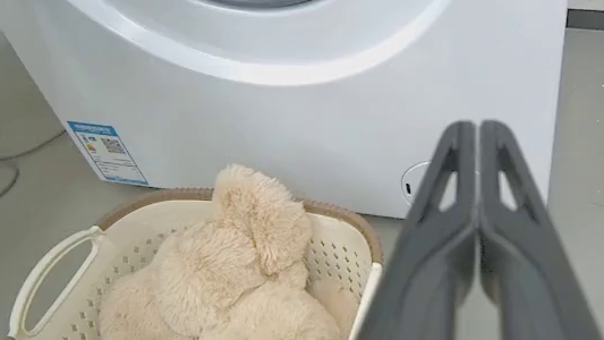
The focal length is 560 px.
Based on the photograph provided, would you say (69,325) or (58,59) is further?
(58,59)

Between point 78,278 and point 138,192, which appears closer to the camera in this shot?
point 78,278

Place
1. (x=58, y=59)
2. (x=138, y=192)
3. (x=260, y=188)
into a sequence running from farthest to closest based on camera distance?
(x=138, y=192) > (x=58, y=59) > (x=260, y=188)

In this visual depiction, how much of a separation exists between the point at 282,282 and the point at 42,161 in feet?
1.866

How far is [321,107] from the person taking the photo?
0.600 meters

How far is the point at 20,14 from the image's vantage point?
2.214ft

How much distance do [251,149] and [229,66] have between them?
0.376 feet

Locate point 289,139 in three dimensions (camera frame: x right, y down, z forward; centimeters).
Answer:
(-1.3, -3.5, 65.8)

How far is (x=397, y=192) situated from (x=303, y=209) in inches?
5.15

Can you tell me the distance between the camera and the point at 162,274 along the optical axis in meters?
0.576

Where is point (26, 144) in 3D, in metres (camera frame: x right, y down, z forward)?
(-0.424, -0.047, 1.036)

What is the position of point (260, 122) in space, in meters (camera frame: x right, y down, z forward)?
(-0.044, -0.054, 0.656)

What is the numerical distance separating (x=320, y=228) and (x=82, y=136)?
0.378 m

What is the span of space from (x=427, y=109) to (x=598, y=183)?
0.322 meters

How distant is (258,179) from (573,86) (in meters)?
0.558

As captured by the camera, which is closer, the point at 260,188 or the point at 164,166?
the point at 260,188

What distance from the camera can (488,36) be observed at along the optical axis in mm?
456

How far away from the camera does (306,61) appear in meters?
0.580

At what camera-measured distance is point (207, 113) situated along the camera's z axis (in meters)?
0.677

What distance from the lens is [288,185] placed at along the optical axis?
0.723 meters

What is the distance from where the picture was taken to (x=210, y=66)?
2.054 feet

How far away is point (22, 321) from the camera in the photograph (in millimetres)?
567

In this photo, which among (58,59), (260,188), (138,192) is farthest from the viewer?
(138,192)
